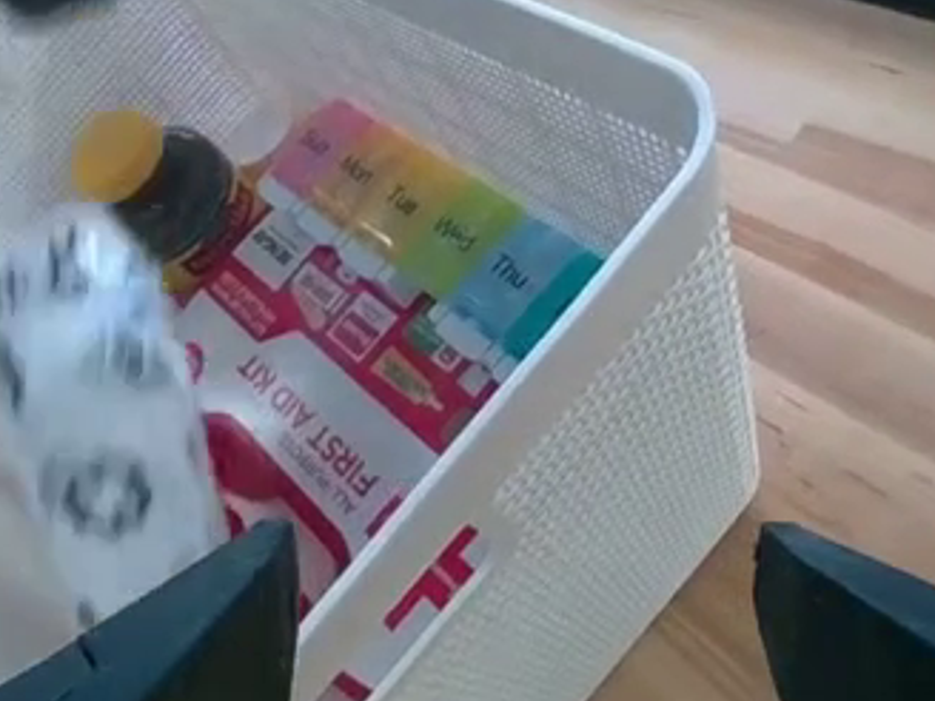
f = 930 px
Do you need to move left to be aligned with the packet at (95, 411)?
yes
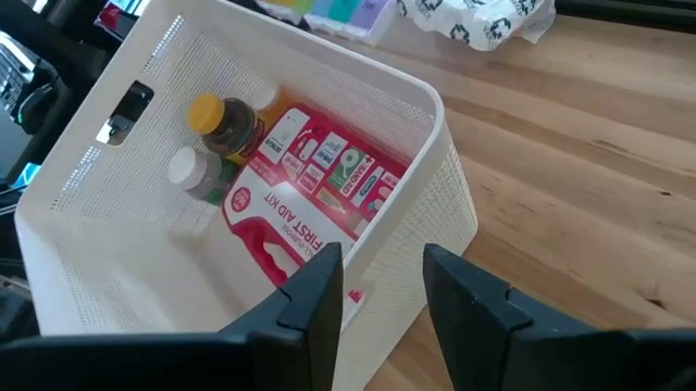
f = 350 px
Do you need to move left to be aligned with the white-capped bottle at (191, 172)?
yes
